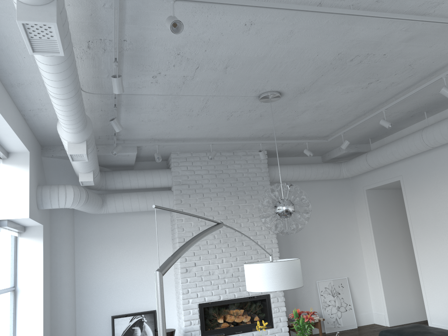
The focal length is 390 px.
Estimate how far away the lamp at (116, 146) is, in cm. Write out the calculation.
Edge pixels: (116, 136), (113, 155)
True span ≈ 25.0 cm
Span in the image = √((116 − 113)² + (155 − 136)²) = 19 px
Depth = focal length × true span / span in the image = 390 × 25.0 / 19 = 513.2 cm
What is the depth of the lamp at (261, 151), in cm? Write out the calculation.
Edge pixels: (260, 143), (265, 159)
True span ≈ 24.8 cm
Span in the image = √((265 − 260)² + (159 − 143)²) = 17 px
Depth = focal length × true span / span in the image = 390 × 24.8 / 17 = 568.9 cm
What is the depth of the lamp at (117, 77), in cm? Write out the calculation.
Edge pixels: (114, 58), (118, 94)
True span ≈ 29.3 cm
Span in the image = √((118 − 114)² + (94 − 58)²) = 36 px
Depth = focal length × true span / span in the image = 390 × 29.3 / 36 = 317.4 cm
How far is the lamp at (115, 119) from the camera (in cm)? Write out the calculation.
Edge pixels: (113, 107), (121, 131)
True span ≈ 25.2 cm
Span in the image = √((121 − 113)² + (131 − 107)²) = 25 px
Depth = focal length × true span / span in the image = 390 × 25.2 / 25 = 393.1 cm
